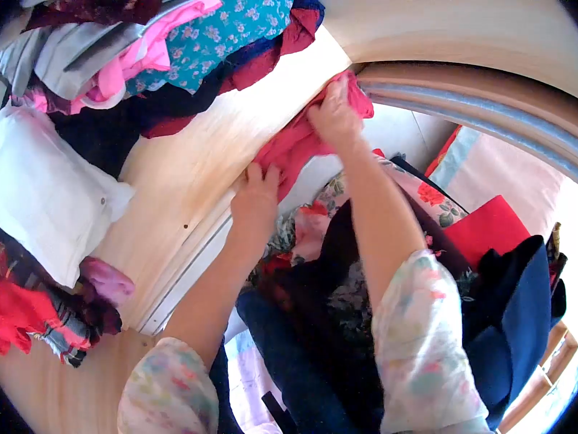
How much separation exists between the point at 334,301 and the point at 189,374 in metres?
0.277

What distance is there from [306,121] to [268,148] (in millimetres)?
77

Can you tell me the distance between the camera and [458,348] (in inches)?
4.71

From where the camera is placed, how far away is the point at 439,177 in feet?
1.714

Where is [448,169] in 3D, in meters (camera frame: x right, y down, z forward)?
(0.456, -0.131, 0.505)

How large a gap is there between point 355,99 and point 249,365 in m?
0.806

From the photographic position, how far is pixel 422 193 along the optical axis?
1.393ft

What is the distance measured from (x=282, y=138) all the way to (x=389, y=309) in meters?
0.287

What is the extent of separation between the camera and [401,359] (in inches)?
5.14

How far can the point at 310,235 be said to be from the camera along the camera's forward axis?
556mm

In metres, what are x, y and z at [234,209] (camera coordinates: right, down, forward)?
(-0.079, -0.011, 0.318)

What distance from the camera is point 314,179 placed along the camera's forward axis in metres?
0.591

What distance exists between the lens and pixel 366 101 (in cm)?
36.7

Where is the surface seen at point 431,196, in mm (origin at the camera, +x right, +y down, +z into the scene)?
(311, -41, 411)

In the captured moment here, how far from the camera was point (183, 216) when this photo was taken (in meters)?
0.360

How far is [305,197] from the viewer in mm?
595
